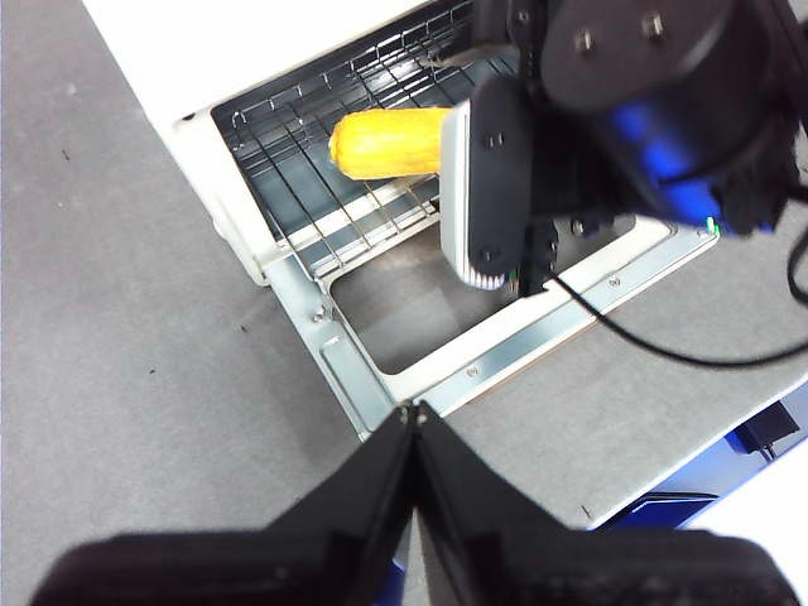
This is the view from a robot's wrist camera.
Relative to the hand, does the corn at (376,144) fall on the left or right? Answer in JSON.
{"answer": "left"}
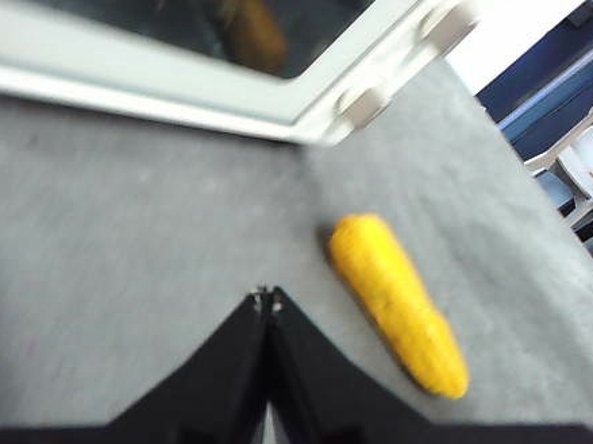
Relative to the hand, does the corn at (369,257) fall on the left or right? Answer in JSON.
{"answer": "right"}
